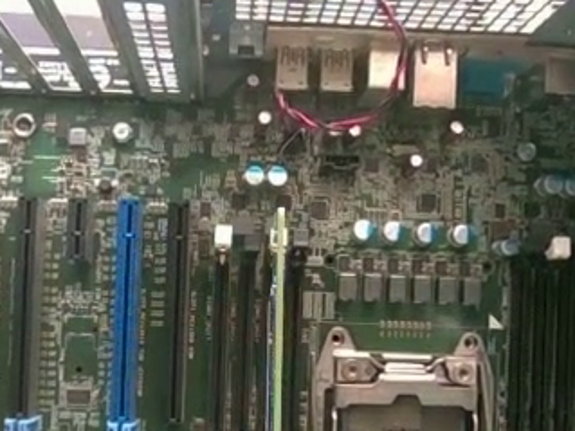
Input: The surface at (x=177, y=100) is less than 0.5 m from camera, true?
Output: yes
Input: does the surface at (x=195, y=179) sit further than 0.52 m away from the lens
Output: no
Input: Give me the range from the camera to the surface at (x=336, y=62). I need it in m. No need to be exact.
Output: 0.29 m
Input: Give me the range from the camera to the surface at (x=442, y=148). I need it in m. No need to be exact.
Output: 0.31 m
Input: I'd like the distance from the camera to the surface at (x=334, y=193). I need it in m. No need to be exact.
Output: 0.30 m
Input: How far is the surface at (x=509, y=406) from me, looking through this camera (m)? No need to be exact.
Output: 0.30 m
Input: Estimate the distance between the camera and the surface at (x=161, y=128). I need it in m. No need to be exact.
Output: 0.30 m
